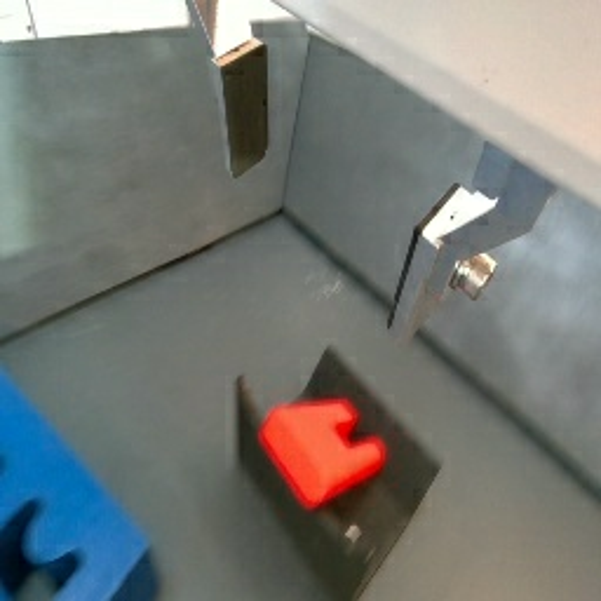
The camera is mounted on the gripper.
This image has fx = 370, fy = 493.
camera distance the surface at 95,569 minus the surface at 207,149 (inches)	-10.6
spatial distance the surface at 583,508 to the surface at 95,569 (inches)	14.6
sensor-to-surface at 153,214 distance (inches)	16.8
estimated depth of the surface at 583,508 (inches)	12.1
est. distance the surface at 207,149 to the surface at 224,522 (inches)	13.4
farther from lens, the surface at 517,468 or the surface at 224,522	surface at 517,468
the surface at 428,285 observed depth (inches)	4.2
